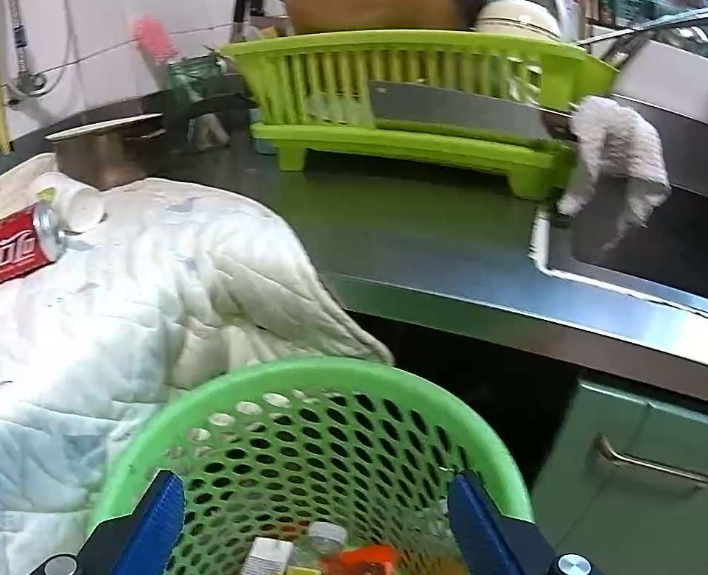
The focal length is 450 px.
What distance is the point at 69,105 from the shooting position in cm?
70.1

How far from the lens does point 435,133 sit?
46.5 cm

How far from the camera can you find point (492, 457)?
0.263 metres

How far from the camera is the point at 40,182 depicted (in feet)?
1.401

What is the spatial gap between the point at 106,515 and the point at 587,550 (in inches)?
17.85

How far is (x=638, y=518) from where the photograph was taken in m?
0.330

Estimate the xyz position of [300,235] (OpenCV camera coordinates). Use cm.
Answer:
(-4.7, -4.7, 40.4)

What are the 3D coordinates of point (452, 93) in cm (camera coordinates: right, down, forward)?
(9.9, -19.3, 41.2)

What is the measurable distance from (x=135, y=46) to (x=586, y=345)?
793 mm

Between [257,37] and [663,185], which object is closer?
[663,185]

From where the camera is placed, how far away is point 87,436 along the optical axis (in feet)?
0.874

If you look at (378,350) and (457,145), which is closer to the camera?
(378,350)

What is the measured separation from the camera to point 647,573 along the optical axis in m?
0.355

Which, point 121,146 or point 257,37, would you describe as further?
point 257,37

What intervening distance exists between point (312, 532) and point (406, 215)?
320 mm

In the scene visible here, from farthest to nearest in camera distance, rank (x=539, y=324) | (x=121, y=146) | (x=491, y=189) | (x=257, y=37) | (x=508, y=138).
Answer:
(x=257, y=37), (x=121, y=146), (x=491, y=189), (x=508, y=138), (x=539, y=324)

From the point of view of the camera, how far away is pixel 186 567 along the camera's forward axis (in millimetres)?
295

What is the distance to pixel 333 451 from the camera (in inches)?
14.77

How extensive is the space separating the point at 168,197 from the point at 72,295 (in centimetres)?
21.3

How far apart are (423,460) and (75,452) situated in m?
0.261

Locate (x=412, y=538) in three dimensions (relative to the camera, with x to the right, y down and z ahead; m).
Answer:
(0.059, 0.229, 0.371)

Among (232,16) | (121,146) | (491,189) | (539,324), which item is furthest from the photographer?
(232,16)

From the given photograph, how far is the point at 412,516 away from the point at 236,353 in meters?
0.226
